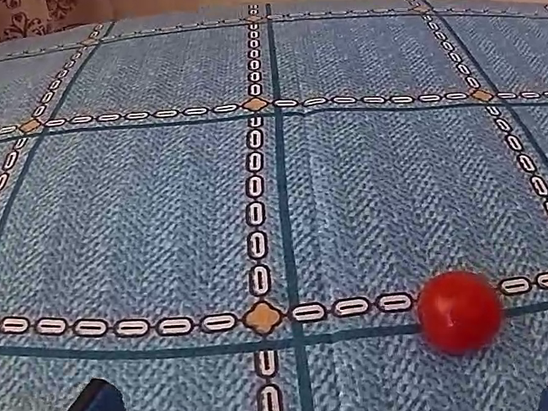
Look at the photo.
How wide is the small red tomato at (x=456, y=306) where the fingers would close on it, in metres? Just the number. 0.027
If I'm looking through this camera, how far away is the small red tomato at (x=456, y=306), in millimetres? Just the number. 159
